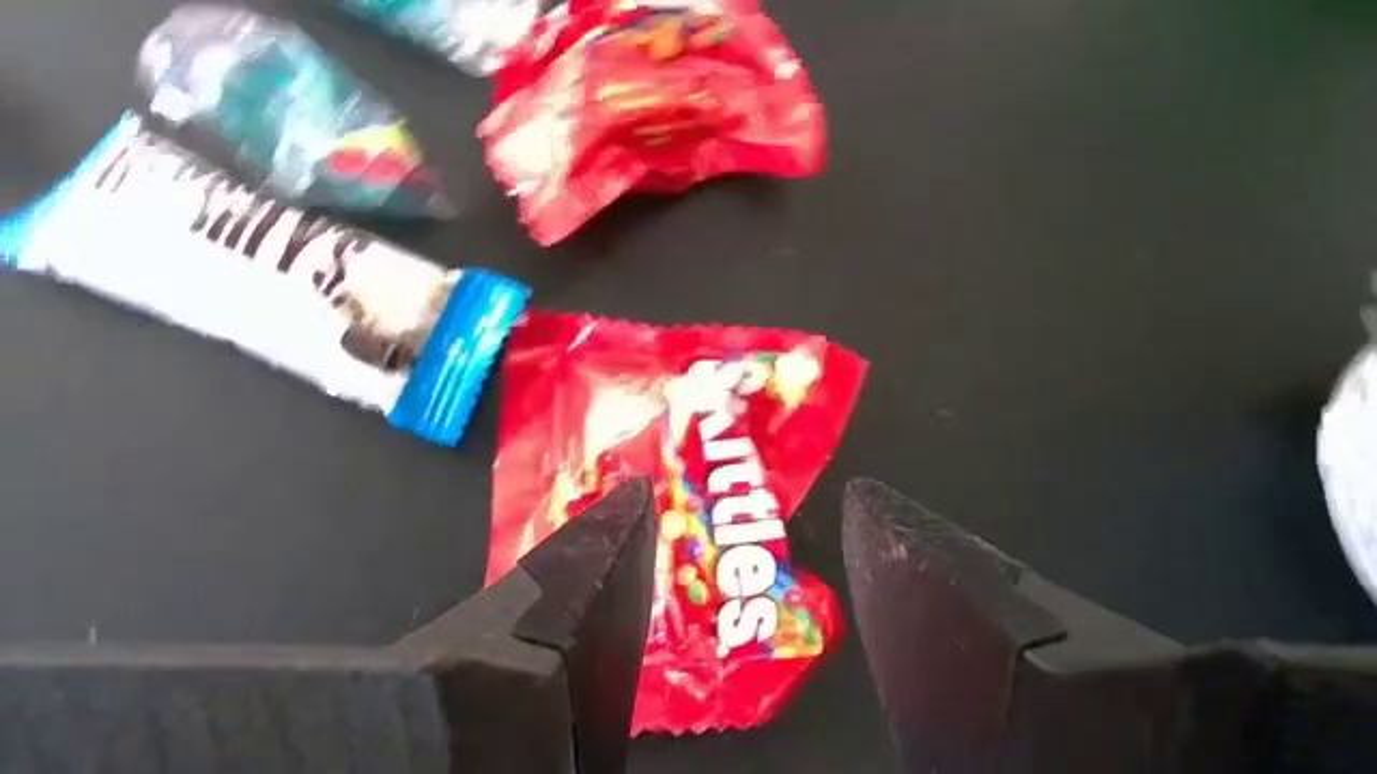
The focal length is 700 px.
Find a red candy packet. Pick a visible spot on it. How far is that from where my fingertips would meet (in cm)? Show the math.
Where the fingertips would meet: at (757, 514), depth ≈ 11.0 cm
Red candy packet: at (704, 407), depth ≈ 13.5 cm
Forward = object depth − fingertip depth = 13.5 − 11.0 = 2.5 cm
Right of the fingertips ≈ -0.8 cm
Down from the fingertips ≈ -1.6 cm
Straight-line distance = √(forward² + right² + down²) = √(2.5² + (-0.8)² + (-1.6)²) = 3.1 cm
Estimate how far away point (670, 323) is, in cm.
15.4
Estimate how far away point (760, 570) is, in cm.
13.1
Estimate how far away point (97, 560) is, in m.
0.123
